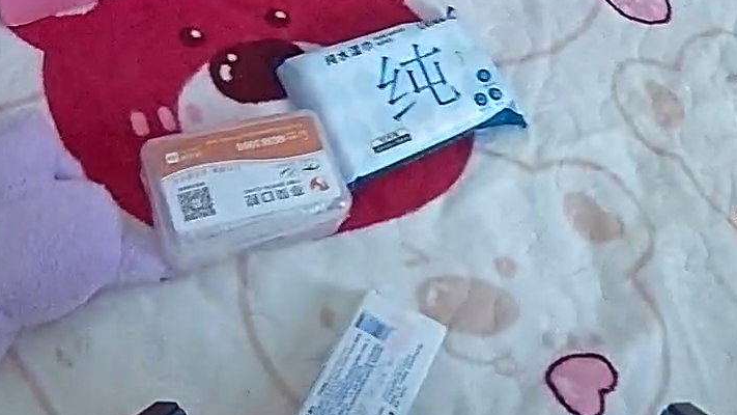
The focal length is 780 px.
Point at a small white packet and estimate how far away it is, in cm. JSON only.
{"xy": [368, 386], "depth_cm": 33.7}
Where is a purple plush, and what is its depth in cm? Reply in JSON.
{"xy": [36, 236], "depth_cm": 30.9}
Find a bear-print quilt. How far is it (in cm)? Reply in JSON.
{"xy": [617, 236], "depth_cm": 43.7}
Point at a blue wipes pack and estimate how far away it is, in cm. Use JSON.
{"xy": [409, 95], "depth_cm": 41.4}
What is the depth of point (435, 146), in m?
0.413
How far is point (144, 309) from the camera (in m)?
0.342
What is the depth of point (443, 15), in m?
0.468
